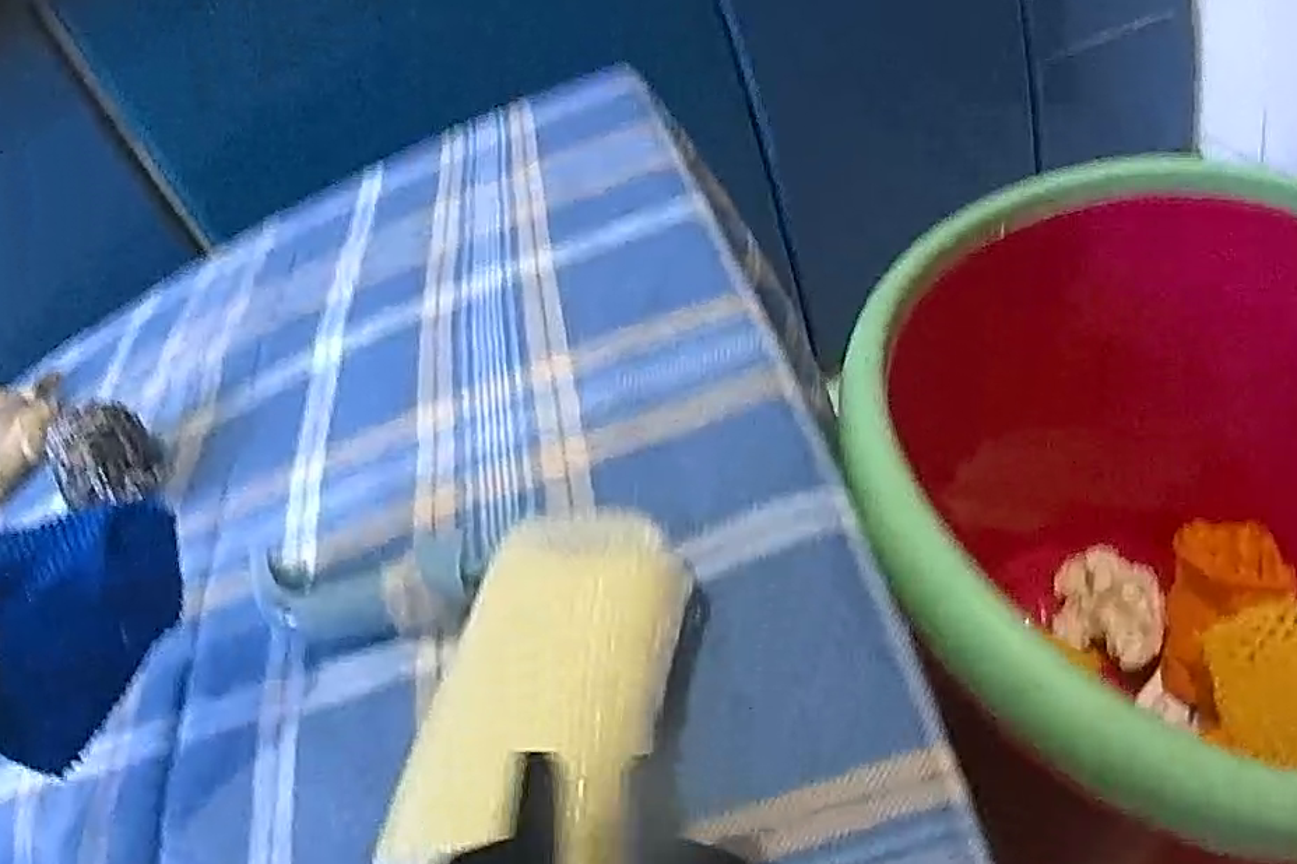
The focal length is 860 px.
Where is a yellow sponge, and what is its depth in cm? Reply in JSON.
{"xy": [570, 634], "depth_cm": 16.5}
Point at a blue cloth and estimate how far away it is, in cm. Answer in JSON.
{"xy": [81, 589], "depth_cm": 16.3}
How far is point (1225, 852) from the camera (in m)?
0.141
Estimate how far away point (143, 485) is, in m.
0.295
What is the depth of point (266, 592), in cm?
22.5
